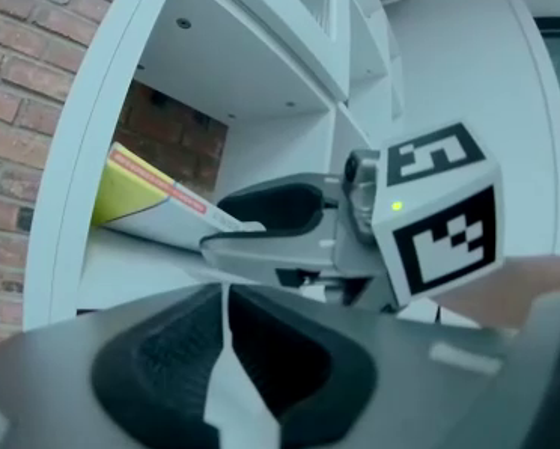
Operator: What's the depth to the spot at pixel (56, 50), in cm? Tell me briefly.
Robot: From where the picture was taken, the spot at pixel (56, 50) is about 18.4 centimetres away.
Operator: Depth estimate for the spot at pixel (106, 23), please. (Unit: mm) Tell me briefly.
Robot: In this image, the depth of the spot at pixel (106, 23) is roughly 70 millimetres.
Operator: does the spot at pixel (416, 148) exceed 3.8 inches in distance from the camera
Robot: Yes
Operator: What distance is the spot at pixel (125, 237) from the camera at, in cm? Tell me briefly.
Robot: The spot at pixel (125, 237) lies at roughly 21.2 centimetres from the camera.
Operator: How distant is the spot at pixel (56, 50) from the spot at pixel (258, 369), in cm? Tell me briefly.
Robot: The distance from the spot at pixel (258, 369) to the spot at pixel (56, 50) is 49.7 centimetres.
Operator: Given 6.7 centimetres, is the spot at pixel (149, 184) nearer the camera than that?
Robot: No
